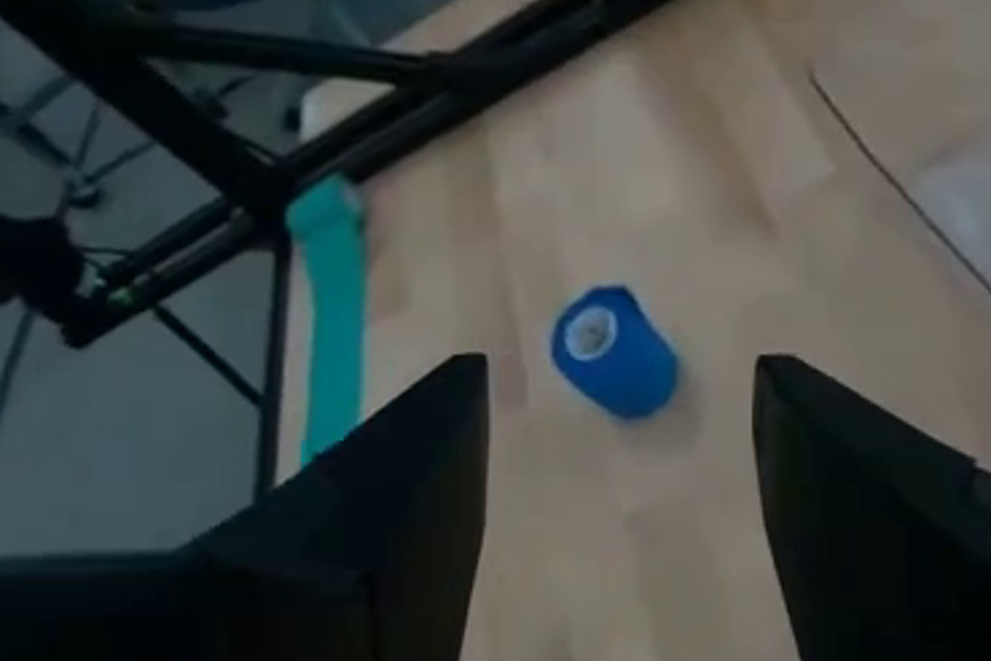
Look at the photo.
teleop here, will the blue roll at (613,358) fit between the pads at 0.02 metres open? No.
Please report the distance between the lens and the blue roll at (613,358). The camera is 44.2 centimetres from the blue roll at (613,358).
